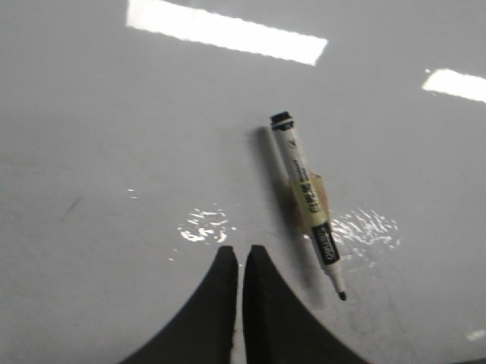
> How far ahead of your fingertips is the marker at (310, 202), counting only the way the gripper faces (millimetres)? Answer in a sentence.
Ignoring sideways offset, the marker at (310, 202) is ahead of the fingertips along the gripper's pointing direction by 124 millimetres.
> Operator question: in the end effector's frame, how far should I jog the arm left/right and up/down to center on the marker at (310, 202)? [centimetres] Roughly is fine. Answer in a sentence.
To center the marker at (310, 202) on the tool axis, the gripper moves 5 centimetres to the right and 4 centimetres down.
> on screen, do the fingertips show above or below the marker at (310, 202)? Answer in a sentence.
In the photo, the fingertips are below the marker at (310, 202).
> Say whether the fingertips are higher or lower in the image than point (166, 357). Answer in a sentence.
In the image, the fingertips appear higher than point (166, 357).
